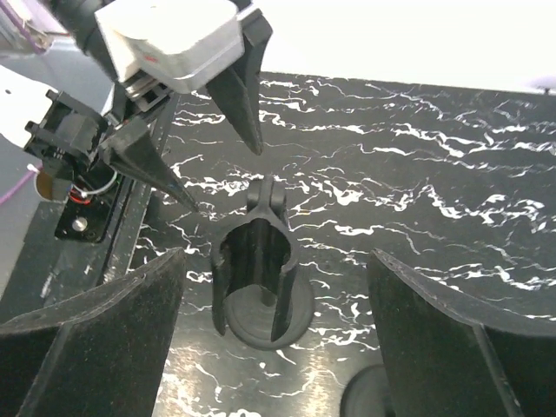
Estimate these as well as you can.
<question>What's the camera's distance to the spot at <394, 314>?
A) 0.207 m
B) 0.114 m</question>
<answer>B)</answer>
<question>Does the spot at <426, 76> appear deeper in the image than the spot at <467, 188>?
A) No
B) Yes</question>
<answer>B)</answer>
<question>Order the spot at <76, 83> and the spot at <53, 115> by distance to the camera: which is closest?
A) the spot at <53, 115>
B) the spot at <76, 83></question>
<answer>A)</answer>
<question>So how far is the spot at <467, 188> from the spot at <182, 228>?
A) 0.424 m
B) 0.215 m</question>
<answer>A)</answer>
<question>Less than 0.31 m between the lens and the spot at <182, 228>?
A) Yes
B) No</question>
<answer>B)</answer>
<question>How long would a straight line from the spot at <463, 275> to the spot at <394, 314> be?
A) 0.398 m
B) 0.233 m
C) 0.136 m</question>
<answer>A)</answer>
